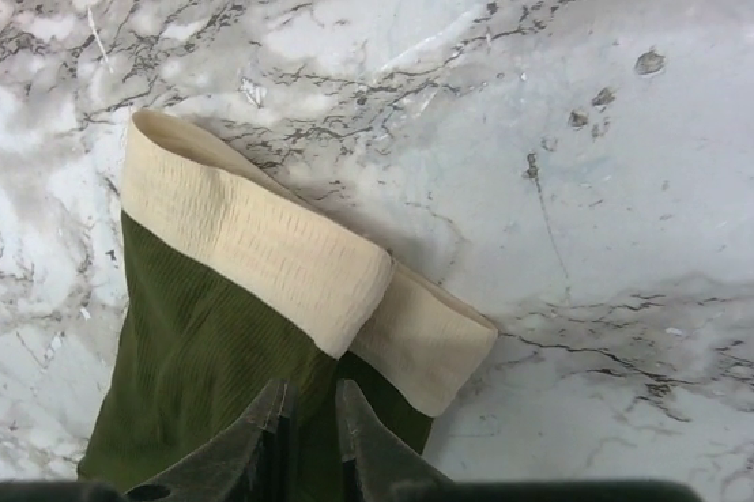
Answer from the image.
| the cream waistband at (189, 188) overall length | 14cm |
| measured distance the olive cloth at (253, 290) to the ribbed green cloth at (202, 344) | 4cm |
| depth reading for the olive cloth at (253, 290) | 18cm |
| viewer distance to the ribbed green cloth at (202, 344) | 20cm |
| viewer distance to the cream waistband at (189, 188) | 17cm |
